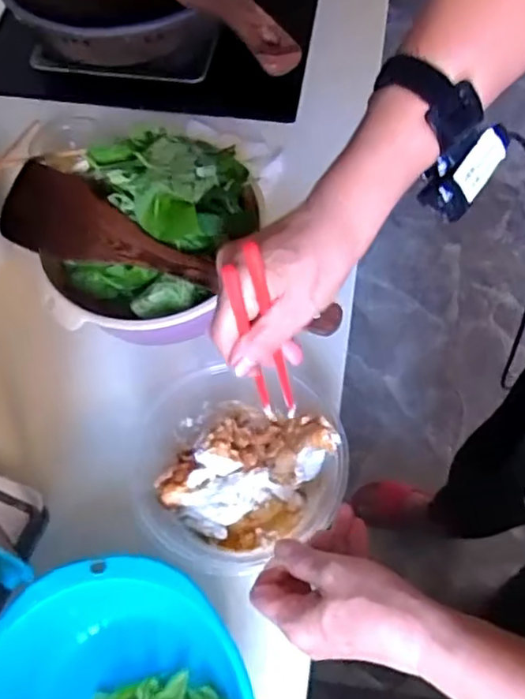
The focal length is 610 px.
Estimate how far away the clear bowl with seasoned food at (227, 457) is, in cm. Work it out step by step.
Opposite edges: (135, 470), (348, 470)
True span ≈ 17.7 cm
Span in the image = 348 − 135 = 213 px
Depth = focal length × true span ÷ span in the image = 610 × 17.7 ÷ 213 = 50.7 cm
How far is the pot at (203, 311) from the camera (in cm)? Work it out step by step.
Opposite edges: (42, 289), (250, 152)
True span ≈ 23.1 cm
Span in the image = √((250 − 42)² + (289 − 152)²) = 249 px
Depth = focal length × true span ÷ span in the image = 610 × 23.1 ÷ 249 = 56.6 cm
